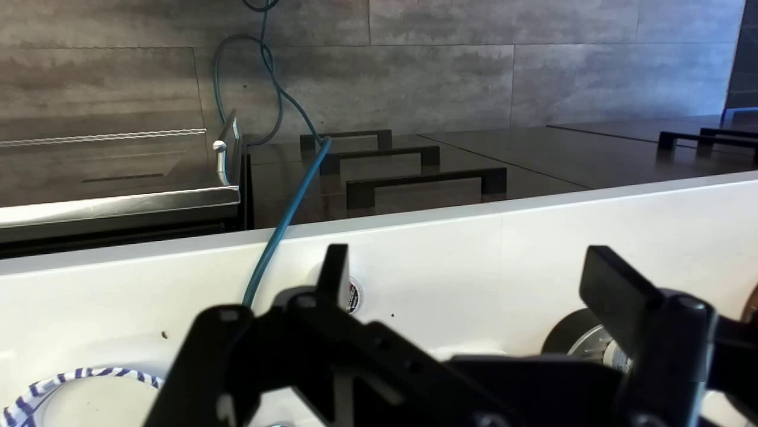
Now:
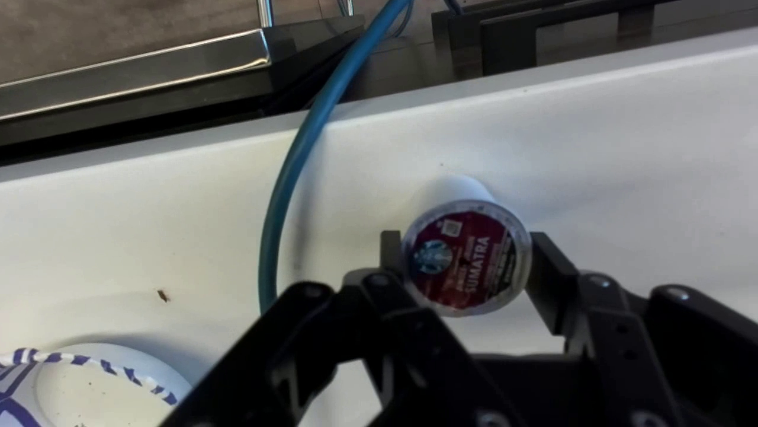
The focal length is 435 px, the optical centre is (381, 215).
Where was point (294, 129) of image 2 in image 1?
[264, 242]
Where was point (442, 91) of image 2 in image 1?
[333, 226]
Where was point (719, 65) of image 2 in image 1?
[444, 225]
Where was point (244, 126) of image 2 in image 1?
[228, 238]
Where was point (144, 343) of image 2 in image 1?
[138, 370]
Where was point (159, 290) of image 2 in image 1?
[161, 332]
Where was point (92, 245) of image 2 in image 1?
[124, 305]
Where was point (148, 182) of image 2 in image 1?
[174, 267]
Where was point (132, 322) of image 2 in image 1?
[134, 355]
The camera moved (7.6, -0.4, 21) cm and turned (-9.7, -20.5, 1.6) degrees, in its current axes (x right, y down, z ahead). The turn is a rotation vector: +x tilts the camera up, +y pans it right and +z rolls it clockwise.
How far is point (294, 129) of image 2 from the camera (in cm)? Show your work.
Match in image 1: (264, 242)
Lens distortion: small
Without the rotation = (264, 242) rotated by (9.7, 20.5, -1.6) degrees = (422, 169)
Disparity in x = 422 - 294 = 128 px
Pixels from centre = 422 - 381 = 41 px
Depth = (focal length * move right - pixels from centre * move ahead) / disparity = (435 * 7.6 - 41 * 21) / 128 = (3306 - 861) / 128 = 2445 / 128 = 19.1 cm
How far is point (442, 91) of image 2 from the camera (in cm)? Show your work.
Match in image 1: (333, 226)
Lens distortion: small
Without the rotation = (333, 226) rotated by (9.7, 20.5, -1.6) degrees = (491, 150)
Disparity in y = 150 - 91 = 59 px
Pixels from centre = 150 - 215 = -65 px
Depth = (focal length * move down - pixels from centre * move ahead) / disparity = (435 * (-0.4) - (-65) * 21) / 59 = (-174 - (-1365)) / 59 = 1191 / 59 = 20.2 cm
